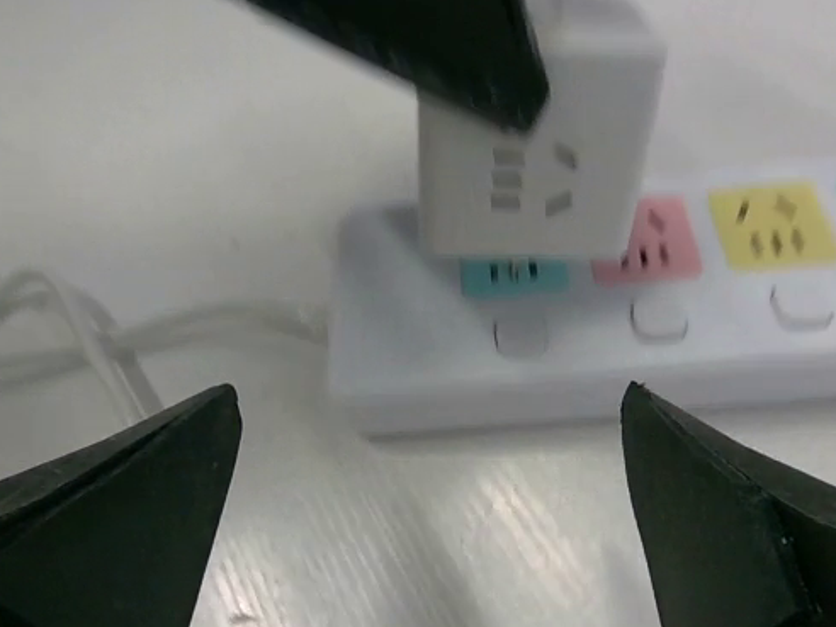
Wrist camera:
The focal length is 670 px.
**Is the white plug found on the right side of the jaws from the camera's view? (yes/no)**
Yes

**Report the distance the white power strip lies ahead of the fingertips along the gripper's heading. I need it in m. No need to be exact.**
0.05m

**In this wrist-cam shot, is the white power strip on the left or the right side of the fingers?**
Right

